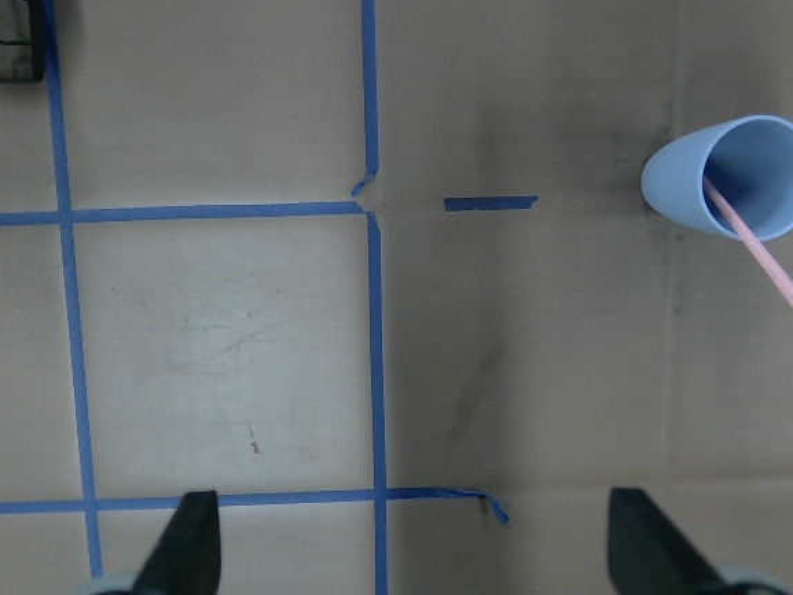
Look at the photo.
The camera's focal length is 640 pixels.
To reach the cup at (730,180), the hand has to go right.
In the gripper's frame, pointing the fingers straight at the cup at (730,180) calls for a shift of 257 mm to the right and 89 mm up.
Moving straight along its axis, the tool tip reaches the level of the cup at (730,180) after 322 mm.
